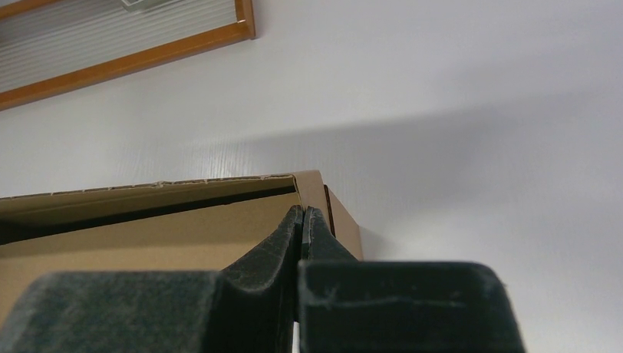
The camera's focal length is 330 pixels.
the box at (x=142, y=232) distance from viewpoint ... 20.9 centimetres
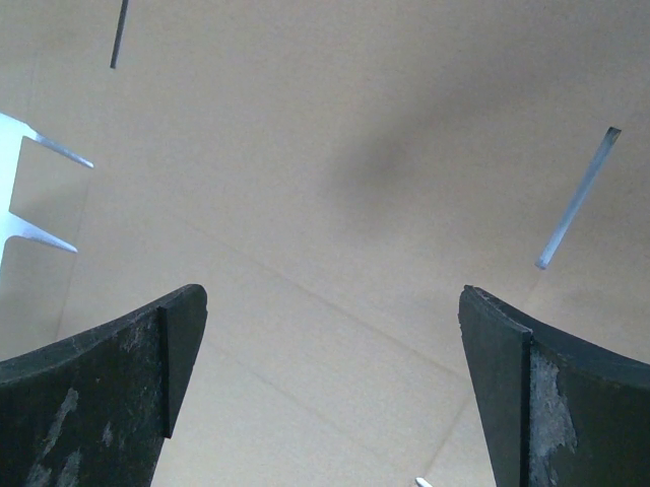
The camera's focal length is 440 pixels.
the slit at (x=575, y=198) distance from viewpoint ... 17.0 centimetres
